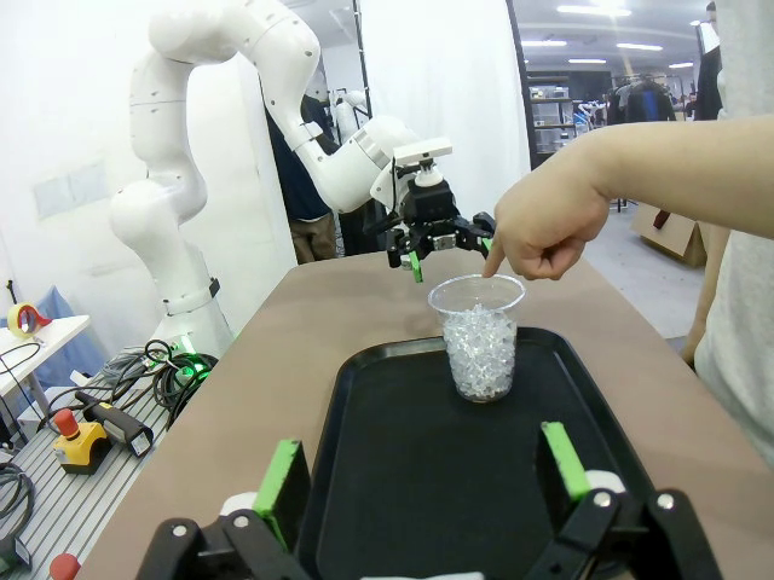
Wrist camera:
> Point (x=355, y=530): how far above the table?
Measured up from the table, point (x=355, y=530) is at 0.000 metres.
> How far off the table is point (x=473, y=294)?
Measured up from the table, point (x=473, y=294) is at 0.096 metres.
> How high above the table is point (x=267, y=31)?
Point (x=267, y=31) is 0.447 metres above the table.
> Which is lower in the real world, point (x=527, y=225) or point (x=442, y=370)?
The one that's lower is point (x=442, y=370).
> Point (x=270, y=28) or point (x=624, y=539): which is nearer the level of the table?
Of point (x=270, y=28) and point (x=624, y=539), point (x=624, y=539) is lower.
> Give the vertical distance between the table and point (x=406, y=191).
Measured up from the table, point (x=406, y=191) is at 0.171 metres.
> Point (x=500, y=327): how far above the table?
Measured up from the table, point (x=500, y=327) is at 0.085 metres.
